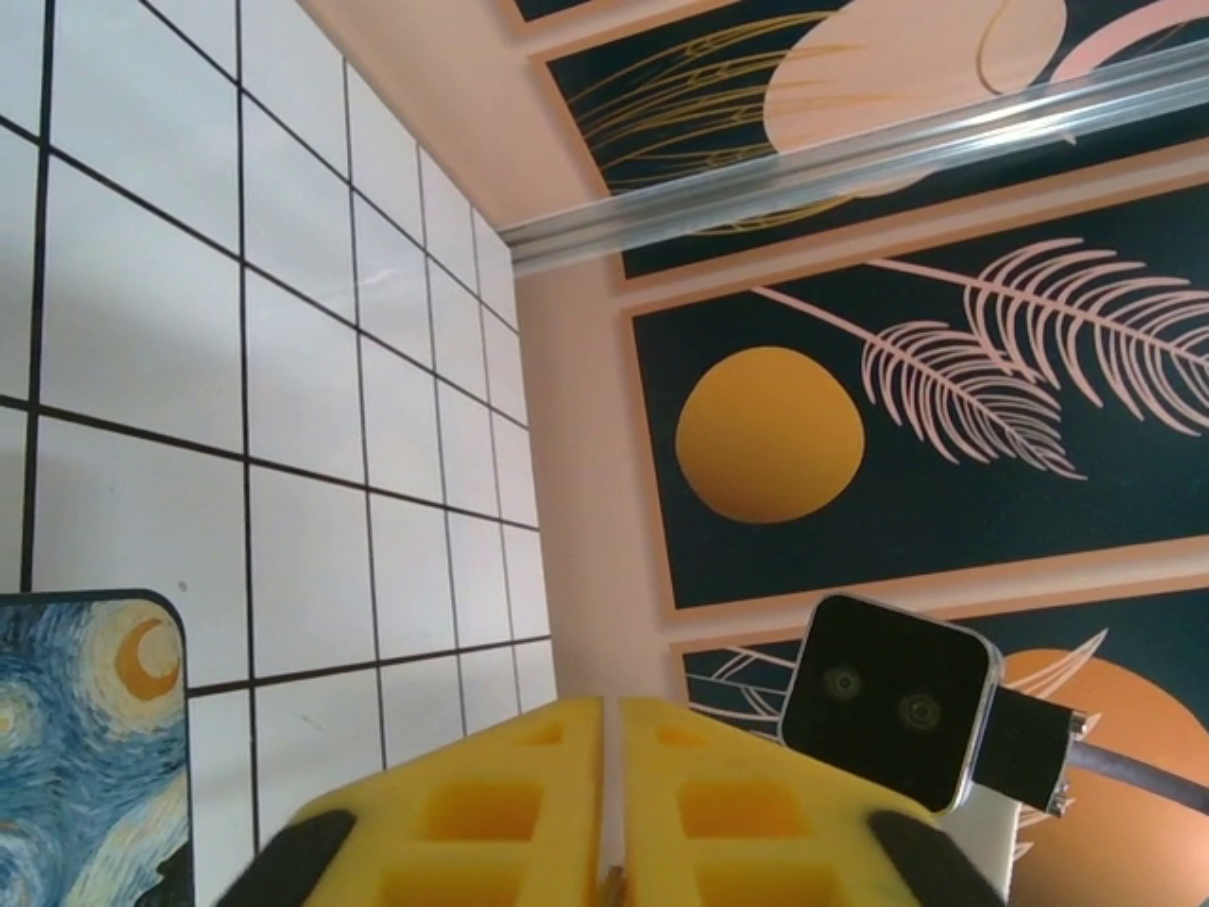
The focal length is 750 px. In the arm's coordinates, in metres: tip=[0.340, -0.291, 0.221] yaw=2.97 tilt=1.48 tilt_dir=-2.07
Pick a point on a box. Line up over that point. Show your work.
Box: at (85, 758)
Going straight down, the gripper lands: left of the picture
Offset right in the picture ~ 0.039 m
Offset up in the picture ~ 0.026 m
Picture right, in the arm's axes = (cos(yaw), sin(yaw)) = (cos(2.97), sin(2.97)) = (-0.985, 0.171)
Picture up, in the arm's axes = (-sin(yaw), cos(yaw)) = (-0.171, -0.985)
Move = offset right * picture right + offset up * picture up = 0.039 * (-0.985, 0.171) + 0.026 * (-0.171, -0.985) = (-0.043, -0.019) m
Goal = tip + move = (0.340, -0.291) + (-0.043, -0.019) = (0.297, -0.310) m
Distance to move = sqrt((-0.043)**2 + (-0.019)**2) = 0.047 m
Already lined up (within 0.02 m)? 0.047 >= 0.02, so no
